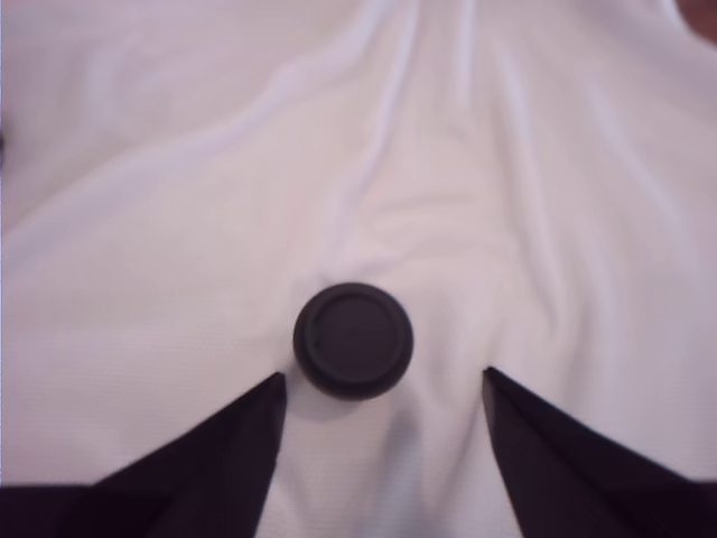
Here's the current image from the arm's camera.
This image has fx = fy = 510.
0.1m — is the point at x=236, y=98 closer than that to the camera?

nope

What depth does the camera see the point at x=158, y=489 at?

0.078m

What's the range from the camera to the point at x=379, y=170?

0.224m

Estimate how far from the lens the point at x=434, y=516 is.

0.163m

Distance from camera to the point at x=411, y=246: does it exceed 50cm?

nope

